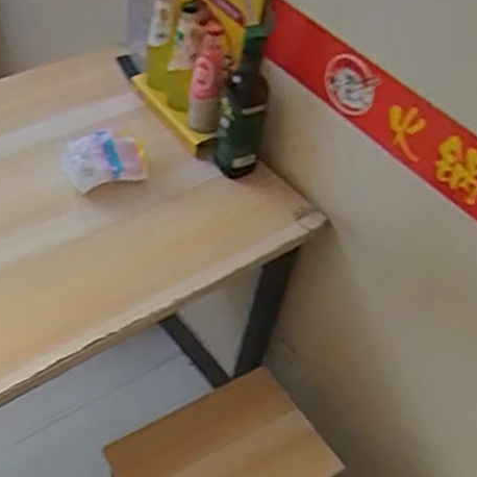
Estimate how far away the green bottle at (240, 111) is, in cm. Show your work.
Edges: (257, 24), (232, 178)
Actual size ≈ 24.1 cm
Size in the image = √((257 − 232)² + (178 − 24)²) = 156 px
Focal length ≈ 680 px
Depth = focal length × actual size / size in the image = 680 × 24.1 / 156 = 105.1 cm
